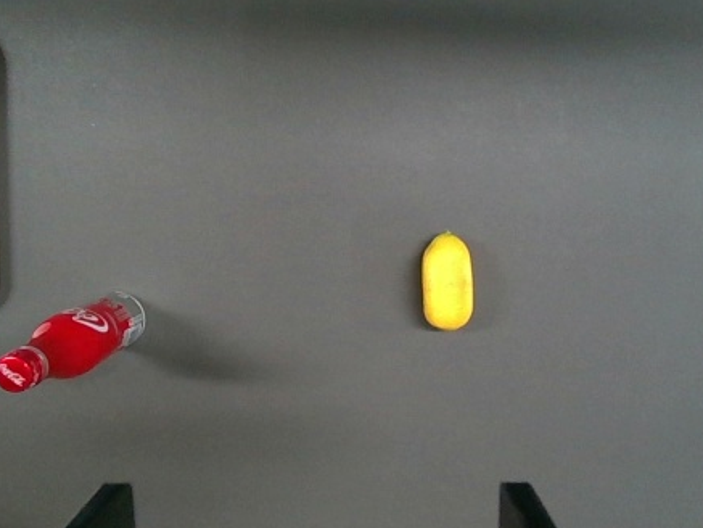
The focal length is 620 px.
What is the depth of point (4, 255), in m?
0.58
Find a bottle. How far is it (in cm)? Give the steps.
Location: (74, 338)
Endpoints: (57, 313), (81, 373)
Apparent size = sqrt((81 - 57)^2 + (373 - 313)^2) = 65 px
Actual size: about 5.1 cm
Depth = focal length * actual size / apparent size = 620 * 5.1 / 65 = 48.6 cm
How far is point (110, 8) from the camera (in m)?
0.55
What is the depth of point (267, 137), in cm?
56.9
